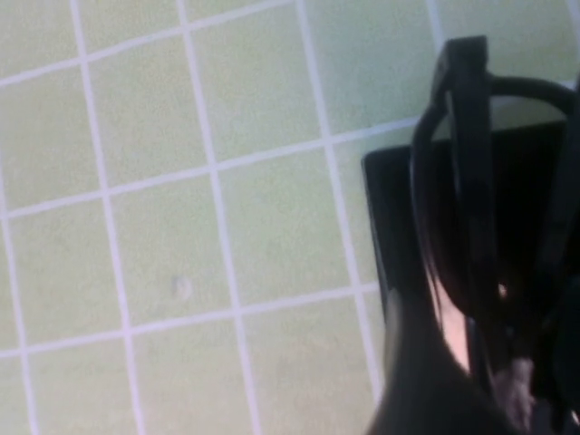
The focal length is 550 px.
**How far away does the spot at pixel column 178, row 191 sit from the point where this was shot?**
Estimated at 7.3 in.

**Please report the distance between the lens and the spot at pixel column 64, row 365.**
About 7.5 in.

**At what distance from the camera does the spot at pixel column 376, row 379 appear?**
Maybe 6.7 in.

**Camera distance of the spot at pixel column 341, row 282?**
I'd say 6.8 in.

